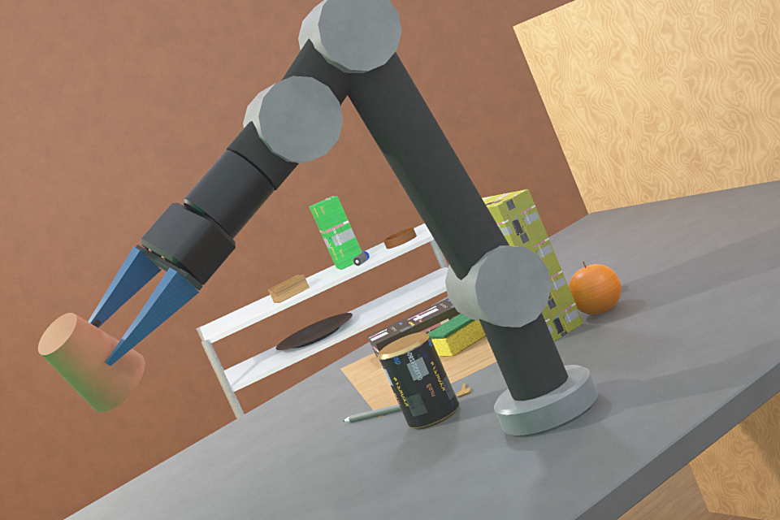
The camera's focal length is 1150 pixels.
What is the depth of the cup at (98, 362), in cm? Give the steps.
Real span ≈ 10.8 cm
Edge pixels: (56, 320), (130, 394)
Span in the image = √((130 − 56)² + (394 − 320)²) = 105 px
Distance from the camera = focal length × real span / span in the image = 1150 × 10.8 / 105 = 118.3 cm
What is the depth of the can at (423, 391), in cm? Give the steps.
Real span ≈ 12.1 cm
Edge pixels: (400, 339), (437, 424)
Span in the image = √((437 − 400)² + (424 − 339)²) = 93 px
Distance from the camera = focal length × real span / span in the image = 1150 × 12.1 / 93 = 149.6 cm
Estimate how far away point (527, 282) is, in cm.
129.0
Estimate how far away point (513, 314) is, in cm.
128.6
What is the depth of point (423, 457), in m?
1.395
